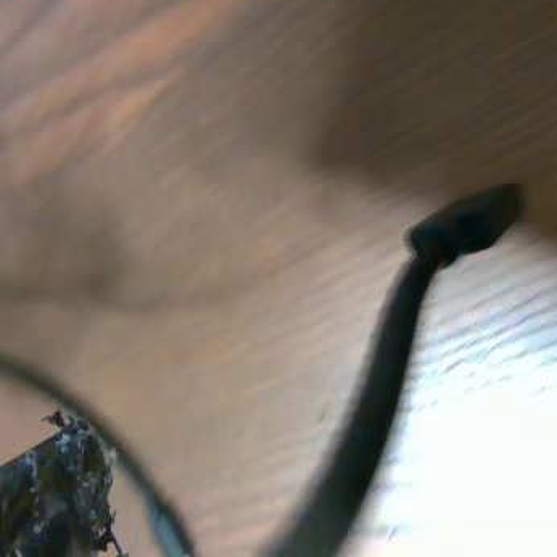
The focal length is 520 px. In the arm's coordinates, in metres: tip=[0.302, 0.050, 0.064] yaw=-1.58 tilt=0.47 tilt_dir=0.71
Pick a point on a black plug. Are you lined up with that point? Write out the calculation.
Black plug: pixel (462, 229)
Where the gripper would land: (432, 355)
Offset right in the picture ≈ 0.009 m
Offset up in the picture ≈ 0.040 m
Picture right, in the arm's axes = (cos(yaw), sin(yaw)) = (cos(-1.58), sin(-1.58)) = (-0.009, -1.000)
Picture up, in the arm's axes = (-sin(yaw), cos(yaw)) = (1.000, -0.009)
Move = offset right · picture right + offset up · picture up = 0.009 · (-0.009, -1.000) + 0.040 · (1.000, -0.009) = (0.040, -0.009) m
Target = tip + move = (0.302, 0.050) + (0.040, -0.009) = (0.342, 0.041) m
Distance to move = √(0.040² + (-0.009)²) = 0.041 m
Lined up (within 0.02 m)? 0.041 ≥ 0.02, so no
